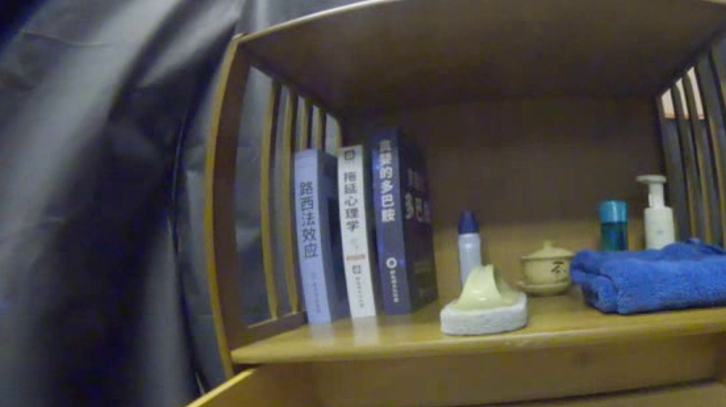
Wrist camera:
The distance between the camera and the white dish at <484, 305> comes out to 331 mm.
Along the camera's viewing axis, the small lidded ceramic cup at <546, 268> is 516 mm out.
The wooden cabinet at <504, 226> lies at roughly 659 mm from the camera.
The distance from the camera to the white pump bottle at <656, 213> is 507 mm.
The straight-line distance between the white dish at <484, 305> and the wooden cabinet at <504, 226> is 356 mm.
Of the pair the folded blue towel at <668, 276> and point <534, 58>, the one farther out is point <534, 58>.
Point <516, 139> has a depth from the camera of 679 mm.
